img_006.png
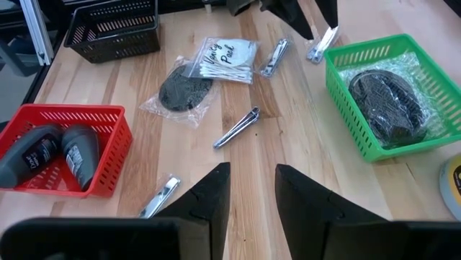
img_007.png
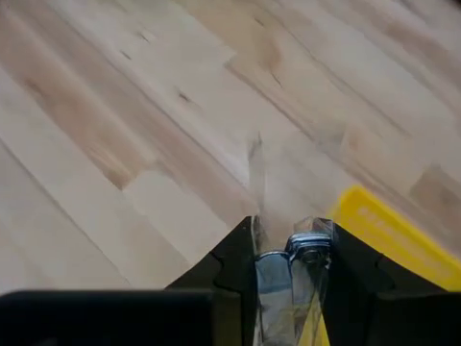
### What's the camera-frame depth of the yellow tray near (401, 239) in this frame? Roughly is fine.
22 cm

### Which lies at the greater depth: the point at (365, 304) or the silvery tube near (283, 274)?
the silvery tube near (283, 274)

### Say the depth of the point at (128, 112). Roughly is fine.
31 cm

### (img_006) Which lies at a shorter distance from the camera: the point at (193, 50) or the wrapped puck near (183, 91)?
the wrapped puck near (183, 91)

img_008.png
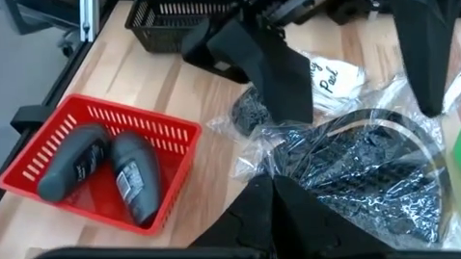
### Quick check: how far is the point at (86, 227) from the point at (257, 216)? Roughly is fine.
29 cm

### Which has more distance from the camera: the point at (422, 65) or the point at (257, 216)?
the point at (422, 65)

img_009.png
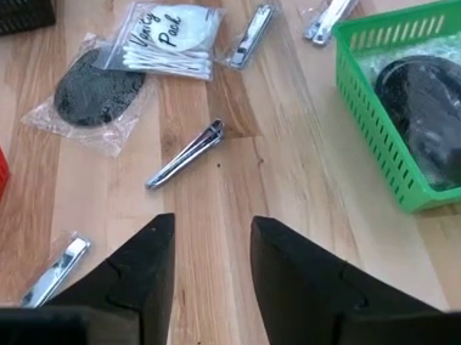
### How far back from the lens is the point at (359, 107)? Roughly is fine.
31 cm

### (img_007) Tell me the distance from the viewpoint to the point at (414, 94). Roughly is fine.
30 cm

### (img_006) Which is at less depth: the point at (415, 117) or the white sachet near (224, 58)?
the point at (415, 117)

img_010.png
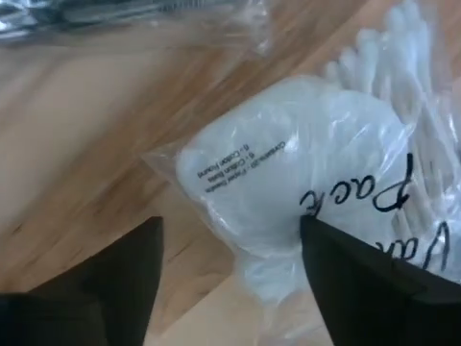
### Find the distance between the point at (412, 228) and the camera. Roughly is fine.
11 cm

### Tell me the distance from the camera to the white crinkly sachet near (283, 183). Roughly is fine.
10 cm

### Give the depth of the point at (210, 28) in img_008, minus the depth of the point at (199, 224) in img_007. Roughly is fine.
-9 cm

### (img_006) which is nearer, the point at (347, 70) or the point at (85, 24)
the point at (347, 70)

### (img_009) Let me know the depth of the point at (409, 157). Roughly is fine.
25 cm

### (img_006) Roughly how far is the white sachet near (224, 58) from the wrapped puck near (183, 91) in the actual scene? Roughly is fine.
8 cm

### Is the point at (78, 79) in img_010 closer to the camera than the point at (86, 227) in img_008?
yes

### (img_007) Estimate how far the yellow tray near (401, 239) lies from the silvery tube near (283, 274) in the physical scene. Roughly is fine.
17 cm

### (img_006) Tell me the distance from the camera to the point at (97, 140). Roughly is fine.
29 cm

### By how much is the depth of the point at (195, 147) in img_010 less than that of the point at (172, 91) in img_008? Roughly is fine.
31 cm

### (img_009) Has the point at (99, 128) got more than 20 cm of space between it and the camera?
yes

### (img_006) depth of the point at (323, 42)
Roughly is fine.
38 cm

